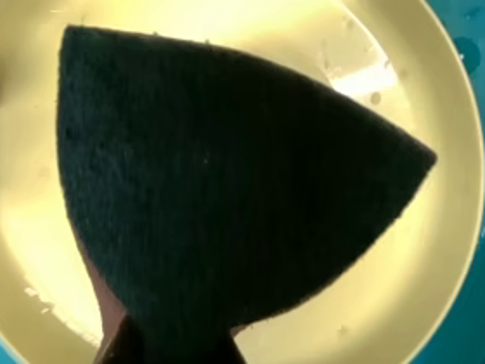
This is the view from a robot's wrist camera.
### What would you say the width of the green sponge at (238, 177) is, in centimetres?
4.3 centimetres

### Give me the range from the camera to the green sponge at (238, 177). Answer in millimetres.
80 millimetres

